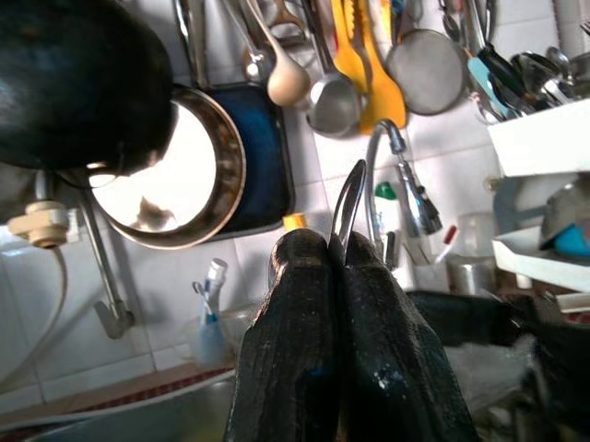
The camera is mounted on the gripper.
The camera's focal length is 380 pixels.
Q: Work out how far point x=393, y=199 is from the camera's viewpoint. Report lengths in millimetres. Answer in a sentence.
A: It's about 680 mm away.
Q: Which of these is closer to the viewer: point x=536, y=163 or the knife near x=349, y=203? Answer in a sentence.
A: The nearer one is the knife near x=349, y=203.
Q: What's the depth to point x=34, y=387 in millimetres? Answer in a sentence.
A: Its depth is about 642 mm.
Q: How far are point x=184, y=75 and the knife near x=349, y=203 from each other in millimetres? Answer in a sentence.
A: The distance is about 653 mm.
